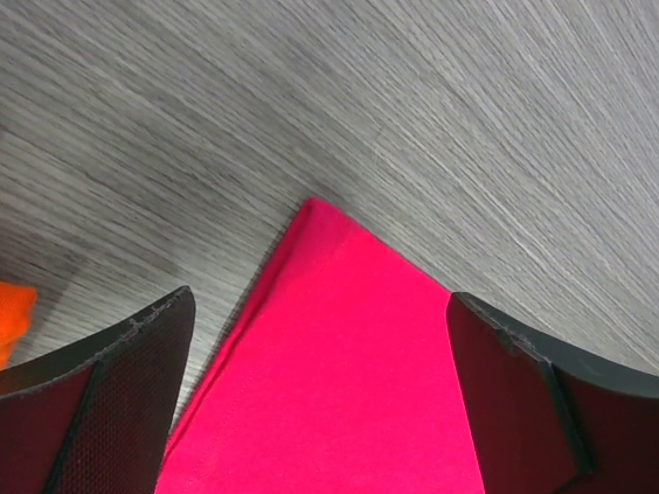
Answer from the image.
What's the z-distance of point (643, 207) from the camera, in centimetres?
26.8
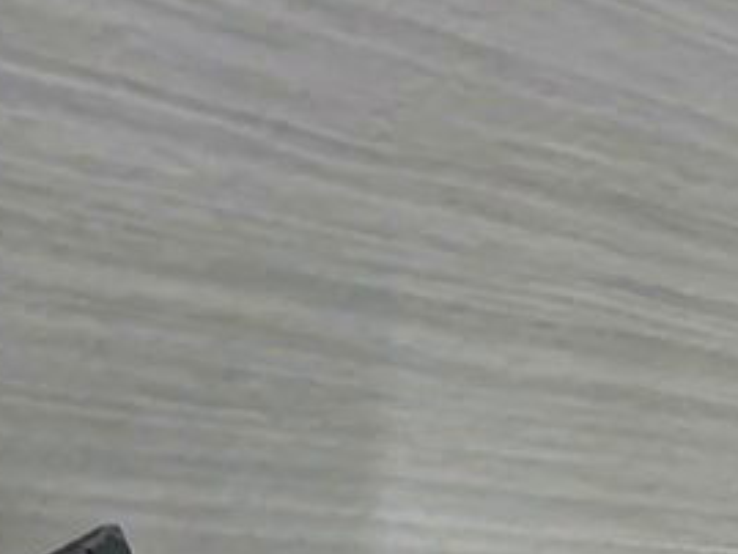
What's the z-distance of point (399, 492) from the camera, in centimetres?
27.6
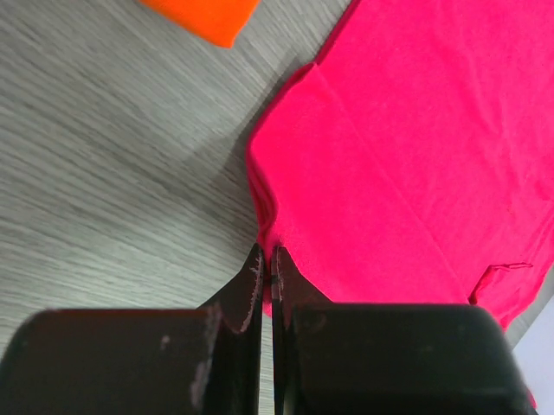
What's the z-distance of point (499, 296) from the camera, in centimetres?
43.3
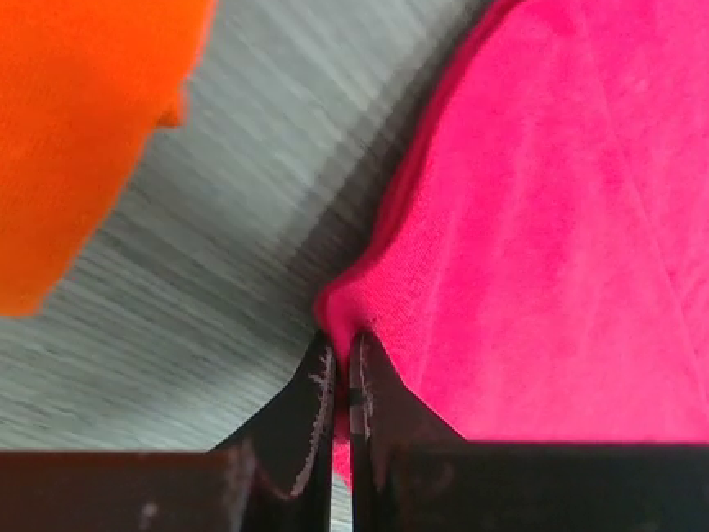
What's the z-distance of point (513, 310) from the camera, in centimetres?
19.1
